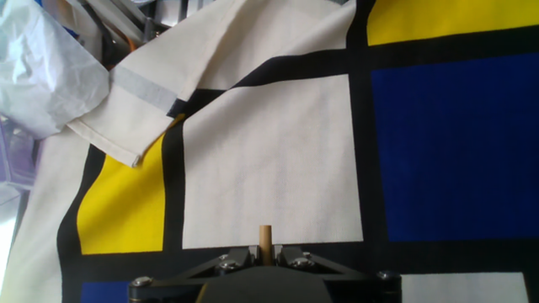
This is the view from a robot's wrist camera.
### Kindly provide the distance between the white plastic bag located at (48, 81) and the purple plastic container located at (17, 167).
Roughly 95 millimetres in a straight line.

